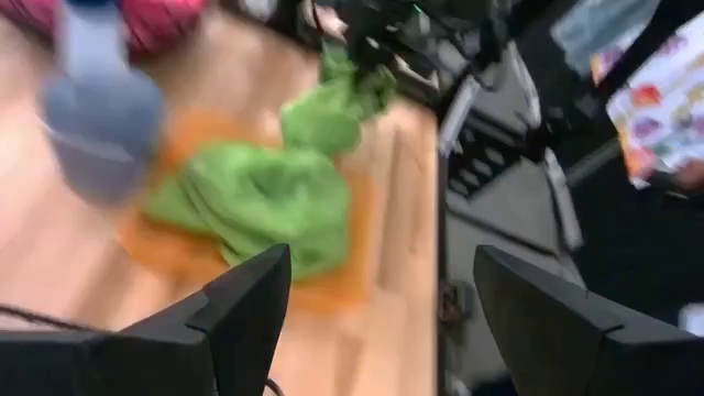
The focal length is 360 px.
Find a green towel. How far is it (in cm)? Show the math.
Pixel: (260, 197)
Edges: (149, 200), (346, 218)
Size in pixels = sqrt((346 - 149)^2 + (218 - 200)^2) = 198 px
True size: about 22.0 cm
Depth = focal length * true size / size in pixels = 360 * 22.0 / 198 = 40.0 cm
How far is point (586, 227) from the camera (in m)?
2.16
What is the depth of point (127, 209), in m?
0.39
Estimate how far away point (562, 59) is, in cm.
288.3
